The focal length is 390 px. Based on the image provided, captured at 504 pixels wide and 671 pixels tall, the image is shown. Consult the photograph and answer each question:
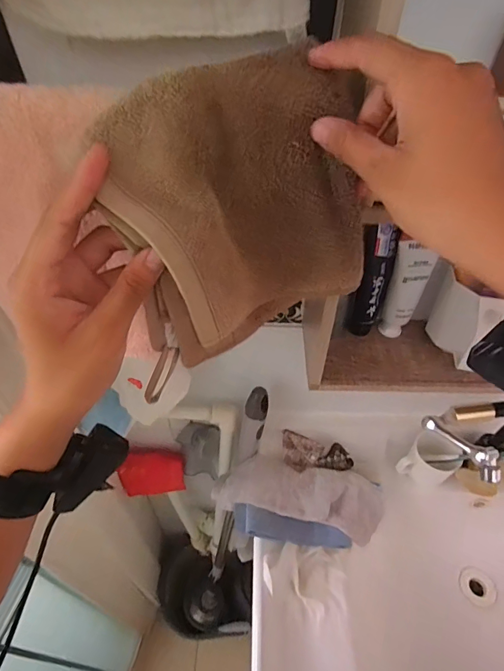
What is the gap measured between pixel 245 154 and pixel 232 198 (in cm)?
2.9

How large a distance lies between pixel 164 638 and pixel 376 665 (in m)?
0.90

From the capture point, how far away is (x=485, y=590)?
700mm

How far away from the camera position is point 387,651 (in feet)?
1.78

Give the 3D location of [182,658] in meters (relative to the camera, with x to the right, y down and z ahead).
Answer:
(-0.207, 0.957, 1.155)

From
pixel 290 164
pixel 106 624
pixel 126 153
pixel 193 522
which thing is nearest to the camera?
pixel 126 153

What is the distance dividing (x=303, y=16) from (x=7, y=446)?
13.78 inches

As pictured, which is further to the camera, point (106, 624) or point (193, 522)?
point (193, 522)

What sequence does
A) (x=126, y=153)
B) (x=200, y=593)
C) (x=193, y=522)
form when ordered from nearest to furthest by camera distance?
(x=126, y=153) < (x=193, y=522) < (x=200, y=593)

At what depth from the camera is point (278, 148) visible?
22.9 centimetres

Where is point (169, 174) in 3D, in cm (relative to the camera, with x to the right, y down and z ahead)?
(-4.5, -8.9, 21.4)

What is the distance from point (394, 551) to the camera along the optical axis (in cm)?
62.7

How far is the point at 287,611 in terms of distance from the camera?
0.56 m

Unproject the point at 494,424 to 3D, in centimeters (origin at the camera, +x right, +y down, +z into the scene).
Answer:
(41.5, 15.2, 66.7)

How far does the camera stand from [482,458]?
1.637 ft

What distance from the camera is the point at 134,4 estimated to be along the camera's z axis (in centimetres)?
26.0

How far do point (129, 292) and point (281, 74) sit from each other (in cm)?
15.1

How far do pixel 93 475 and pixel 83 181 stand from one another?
0.22m

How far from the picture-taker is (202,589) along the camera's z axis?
1.20 meters

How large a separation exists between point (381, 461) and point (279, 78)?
0.64 m

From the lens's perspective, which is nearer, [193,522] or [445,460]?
[445,460]

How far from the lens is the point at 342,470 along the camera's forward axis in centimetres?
65.7

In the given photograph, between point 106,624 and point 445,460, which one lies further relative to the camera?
point 106,624
